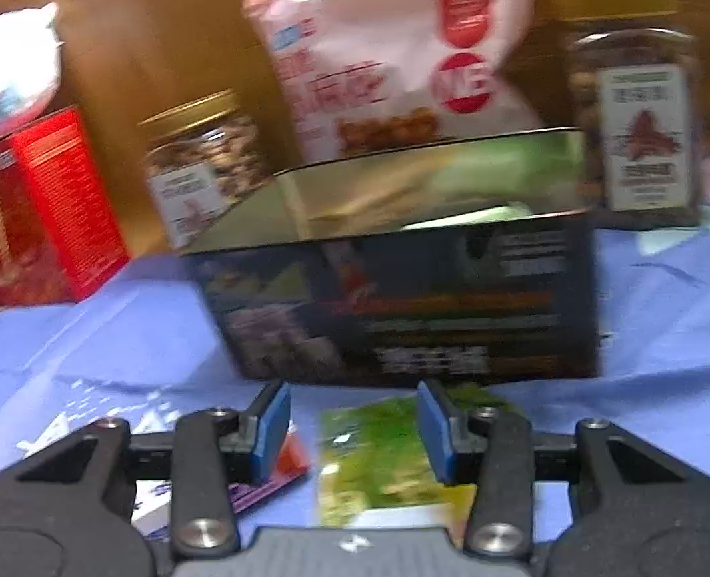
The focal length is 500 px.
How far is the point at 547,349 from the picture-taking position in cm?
20.0

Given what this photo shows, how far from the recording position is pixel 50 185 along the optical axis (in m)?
0.442

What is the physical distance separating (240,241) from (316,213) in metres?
0.073

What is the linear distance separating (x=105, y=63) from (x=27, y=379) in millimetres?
350

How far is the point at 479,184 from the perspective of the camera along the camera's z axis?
300mm

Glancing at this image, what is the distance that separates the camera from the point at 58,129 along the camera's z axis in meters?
0.449

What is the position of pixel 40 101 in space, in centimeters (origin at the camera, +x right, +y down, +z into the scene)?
(-34.1, -20.0, 43.2)

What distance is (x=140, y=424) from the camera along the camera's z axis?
26.4 centimetres

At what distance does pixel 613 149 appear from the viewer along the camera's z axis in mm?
286

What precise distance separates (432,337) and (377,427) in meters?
0.046

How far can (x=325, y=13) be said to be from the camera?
1.107 ft

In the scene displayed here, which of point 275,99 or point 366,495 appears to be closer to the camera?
point 366,495

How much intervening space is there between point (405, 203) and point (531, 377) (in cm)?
15.9

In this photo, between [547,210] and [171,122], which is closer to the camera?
[547,210]

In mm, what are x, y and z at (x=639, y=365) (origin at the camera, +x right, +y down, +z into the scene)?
(124, 34, 190)

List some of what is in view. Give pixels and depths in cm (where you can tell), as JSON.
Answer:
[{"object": "open dark tin", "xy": [405, 299], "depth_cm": 21.2}, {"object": "red box", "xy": [31, 205], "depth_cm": 42.7}, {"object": "clear green packet", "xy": [378, 459]}]

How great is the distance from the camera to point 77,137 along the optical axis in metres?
0.475

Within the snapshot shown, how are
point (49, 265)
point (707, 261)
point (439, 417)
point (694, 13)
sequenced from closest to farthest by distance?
point (439, 417) < point (707, 261) < point (694, 13) < point (49, 265)
